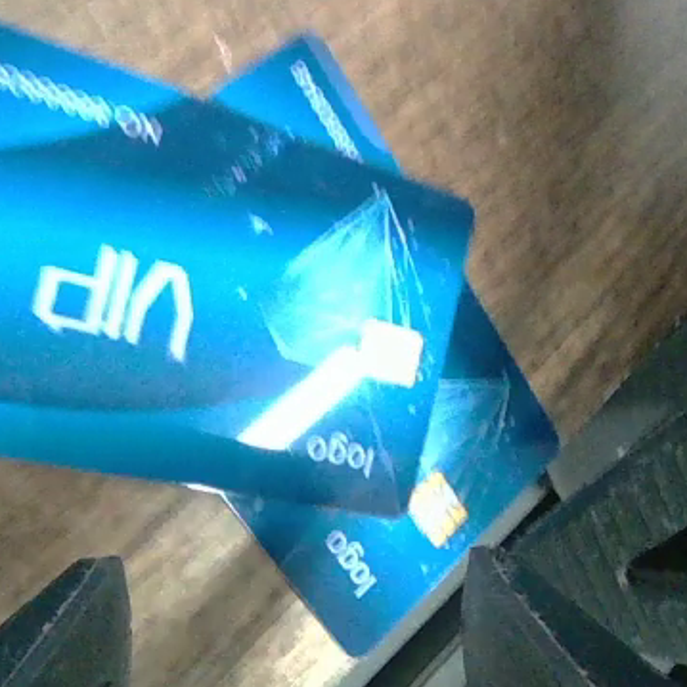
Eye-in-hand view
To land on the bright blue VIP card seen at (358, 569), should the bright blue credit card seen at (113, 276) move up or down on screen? Down
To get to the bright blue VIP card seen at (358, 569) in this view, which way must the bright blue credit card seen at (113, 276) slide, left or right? Right
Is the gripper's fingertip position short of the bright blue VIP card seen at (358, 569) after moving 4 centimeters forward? No
